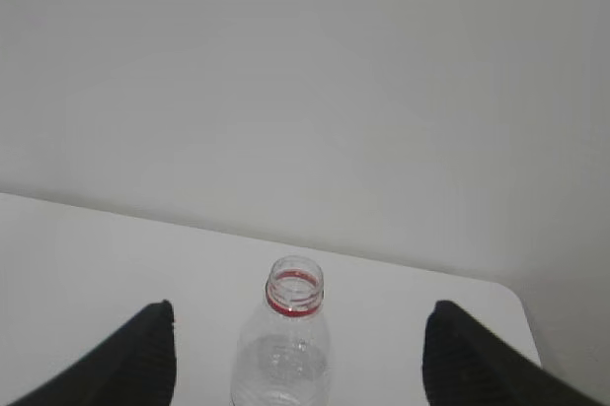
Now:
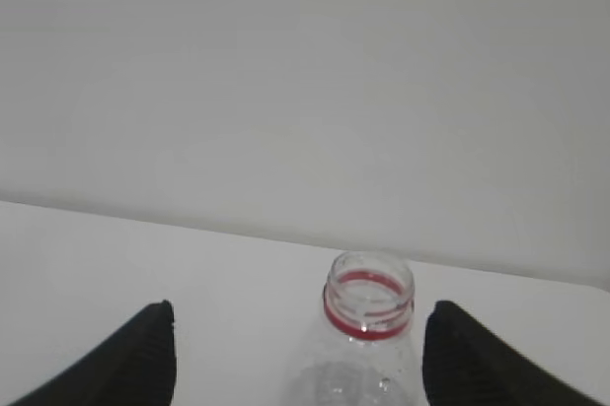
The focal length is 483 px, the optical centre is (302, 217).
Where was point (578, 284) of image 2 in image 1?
[488, 281]
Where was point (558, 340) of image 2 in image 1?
hidden
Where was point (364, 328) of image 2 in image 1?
[290, 309]
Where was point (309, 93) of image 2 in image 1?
[268, 117]
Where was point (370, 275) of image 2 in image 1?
[297, 273]
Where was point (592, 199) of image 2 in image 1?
[497, 212]
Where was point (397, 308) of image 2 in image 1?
[311, 296]
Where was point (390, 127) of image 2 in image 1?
[335, 148]
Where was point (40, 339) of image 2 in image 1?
[32, 321]
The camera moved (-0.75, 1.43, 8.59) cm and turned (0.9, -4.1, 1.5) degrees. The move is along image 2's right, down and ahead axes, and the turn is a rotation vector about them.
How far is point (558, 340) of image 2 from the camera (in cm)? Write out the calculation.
Match in image 1: hidden, so can't triangulate
Estimated depth ≈ 43.4 cm
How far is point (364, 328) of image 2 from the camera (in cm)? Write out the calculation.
Match in image 1: (290, 309)
Lens distortion: small
Corrected for the turn = (290, 309) rotated by (-0.9, 4.1, -1.5) degrees = (327, 317)
Parallax in x = 327 - 364 = -37 px
Pixels from centre = 327 - 302 = 25 px
Depth = (focal length * move right - pixels from centre * move ahead) / parallax = (483 * (-0.75) - 25 * 8.59) / (-37) = (-362.25 - 214.75) / (-37) = -577 / (-37) = 15.6 cm
